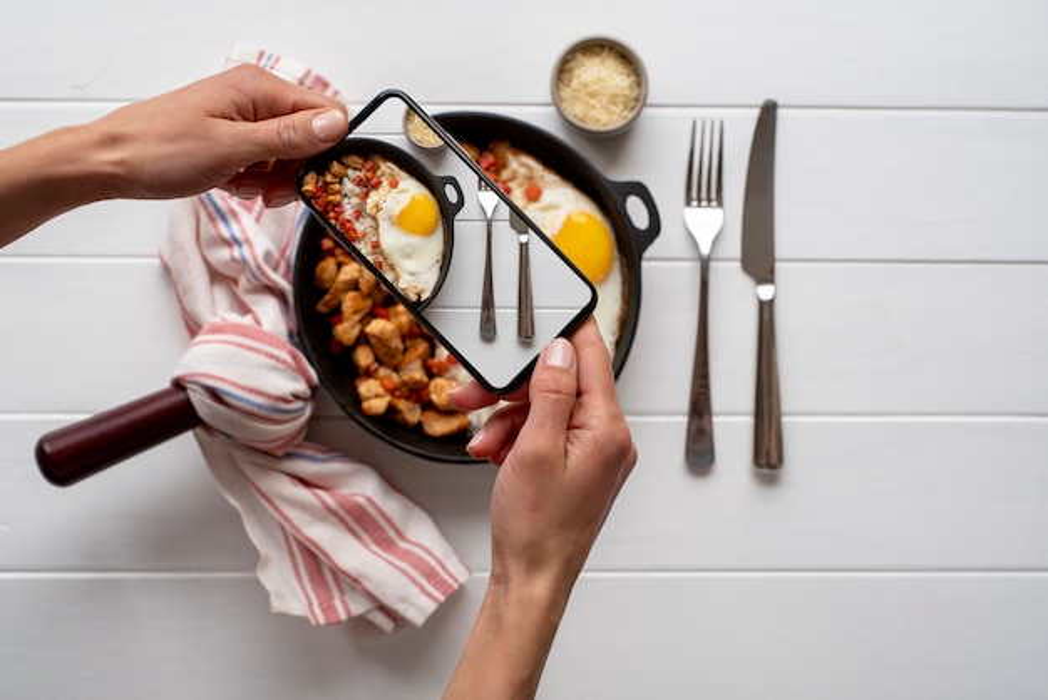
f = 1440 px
Which of these two is further from the camera: the knife @ (765, 285), the smartphone?
the knife
Find the distance between the cast iron skillet @ (313, 329) and the camera. Measure in inches.
33.0 inches
What depth does the camera see the fork @ (705, 236) at? Measure in inches.
34.1 inches
